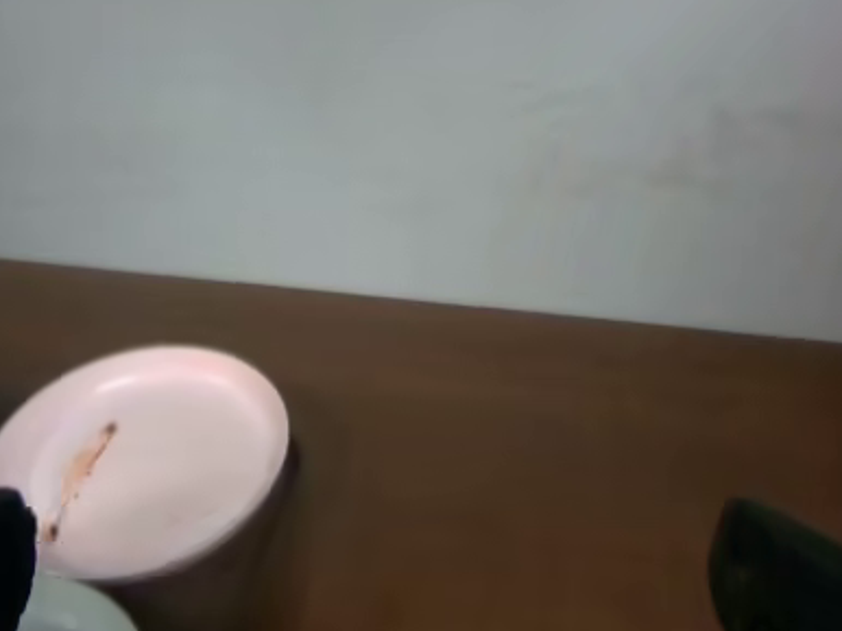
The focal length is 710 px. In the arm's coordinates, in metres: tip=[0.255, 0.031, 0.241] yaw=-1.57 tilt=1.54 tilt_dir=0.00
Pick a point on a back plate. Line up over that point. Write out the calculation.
Back plate: pixel (142, 455)
Spot straight below the gripper: below the picture
Error right in the picture ≈ -0.151 m
Error up in the picture ≈ 0.289 m
Picture right, in the arm's axes = (cos(yaw), sin(yaw)) = (cos(-1.57), sin(-1.57)) = (0.001, -1.000)
Picture up, in the arm's axes = (-sin(yaw), cos(yaw)) = (1.000, 0.001)
Move = error right × picture right + error up × picture up = -0.151 × (0.001, -1.000) + 0.289 × (1.000, 0.001) = (0.289, 0.151) m
New position = tip + move = (0.255, 0.031) + (0.289, 0.151) = (0.544, 0.182) m
Distance to move = √(0.289² + 0.151²) = 0.326 m
Lined up already (within 0.02 m)? 0.326 ≥ 0.02, so no
